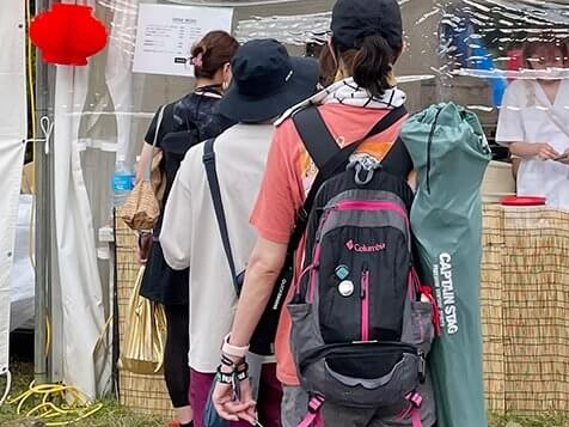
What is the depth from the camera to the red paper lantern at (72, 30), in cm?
465.2
